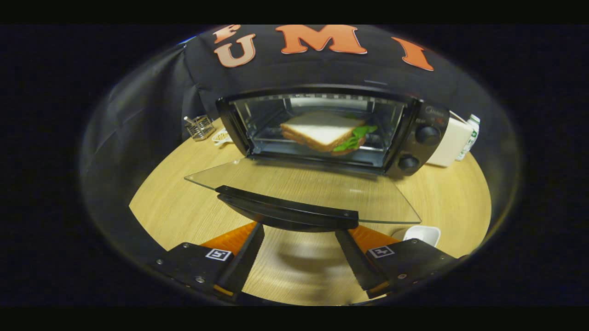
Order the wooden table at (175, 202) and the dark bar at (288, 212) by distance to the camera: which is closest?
the dark bar
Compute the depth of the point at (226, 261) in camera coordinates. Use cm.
approximately 6.5 centimetres
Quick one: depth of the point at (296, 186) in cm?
approximately 30.2 centimetres
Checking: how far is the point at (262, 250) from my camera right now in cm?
approximately 20.6 centimetres
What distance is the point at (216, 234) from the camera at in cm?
approximately 24.6 centimetres
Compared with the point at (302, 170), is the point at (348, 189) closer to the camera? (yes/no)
yes
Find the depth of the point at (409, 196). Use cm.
approximately 24.0 centimetres
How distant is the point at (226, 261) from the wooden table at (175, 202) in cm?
approximately 41.0 centimetres
